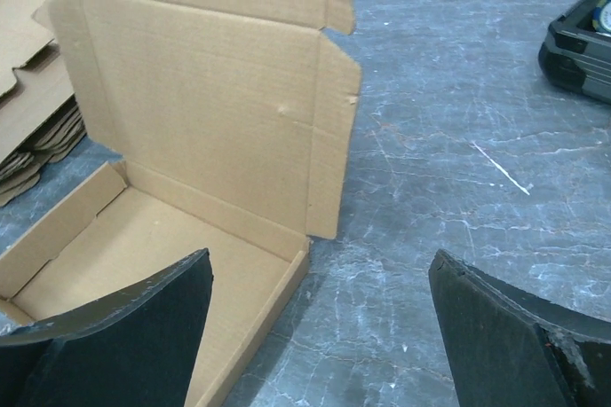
The gripper must shift which way to line up with the cardboard seen at (x=217, y=84), left or right? Return JSON.
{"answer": "left"}
Given the gripper's current pointing direction, how far ahead of the fingertips is the cardboard seen at (x=217, y=84) (meters)? Return JSON.
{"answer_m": 0.130}
